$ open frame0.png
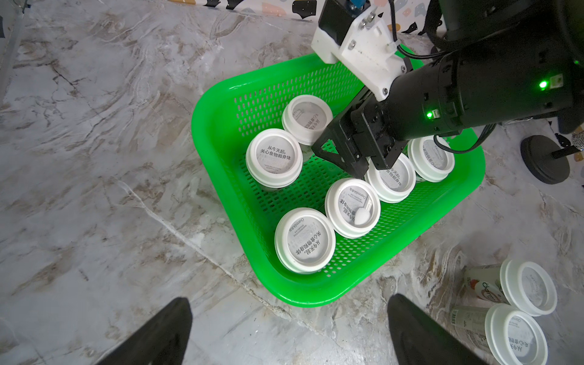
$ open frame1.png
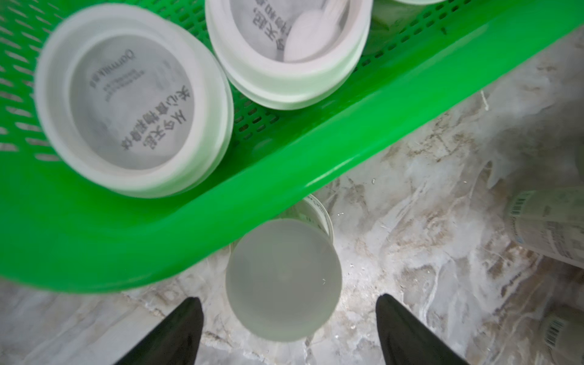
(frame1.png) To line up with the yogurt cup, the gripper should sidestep left.
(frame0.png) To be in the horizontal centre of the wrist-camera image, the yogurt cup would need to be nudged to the left.
